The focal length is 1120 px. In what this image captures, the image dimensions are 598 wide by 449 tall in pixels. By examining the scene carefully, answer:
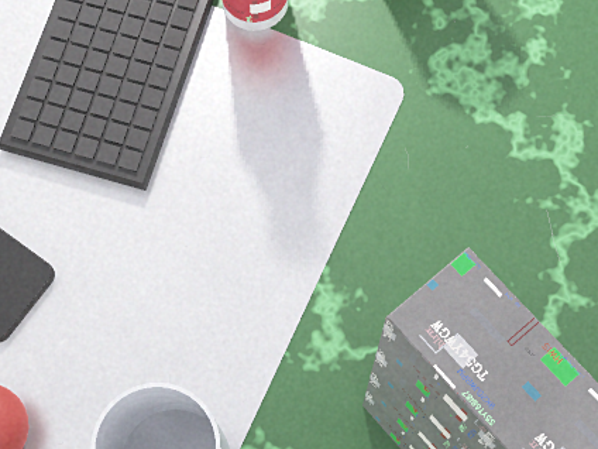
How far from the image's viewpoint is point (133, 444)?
85.0 cm

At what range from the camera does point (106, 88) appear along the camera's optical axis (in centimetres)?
92.8

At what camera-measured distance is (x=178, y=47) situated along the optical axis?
3.077 ft

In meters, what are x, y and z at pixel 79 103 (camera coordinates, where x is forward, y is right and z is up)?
(0.924, -0.182, 0.100)

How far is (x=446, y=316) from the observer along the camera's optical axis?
57.6 centimetres

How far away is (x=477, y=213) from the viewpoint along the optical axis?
0.908m

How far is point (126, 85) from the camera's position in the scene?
0.928 metres

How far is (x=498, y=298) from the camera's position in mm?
579

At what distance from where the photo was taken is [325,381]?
0.868 m

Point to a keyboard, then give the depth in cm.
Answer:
[119, 38], 94.1 cm
